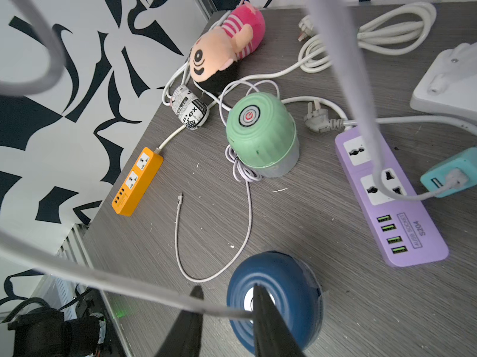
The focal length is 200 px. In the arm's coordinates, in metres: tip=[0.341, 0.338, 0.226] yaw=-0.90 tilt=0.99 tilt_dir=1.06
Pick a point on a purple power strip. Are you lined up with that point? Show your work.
Purple power strip: pixel (410, 241)
Spot straight below the gripper: (289, 286)
Gap right in the picture ≈ 0.104 m
Gap up in the picture ≈ 0.039 m
Picture right, in the arm's axes = (cos(yaw), sin(yaw)) = (cos(-0.90), sin(-0.90)) = (0.622, -0.783)
Picture up, in the arm's axes = (-sin(yaw), cos(yaw)) = (0.783, 0.622)
Move = gap right × picture right + gap up × picture up = 0.104 × (0.622, -0.783) + 0.039 × (0.783, 0.622) = (0.095, -0.057) m
New position = tip + move = (0.341, 0.338) + (0.095, -0.057) = (0.436, 0.281) m
Distance to move = √(0.095² + (-0.057)²) = 0.111 m
Lined up (within 0.02 m)? 0.111 ≥ 0.02, so no
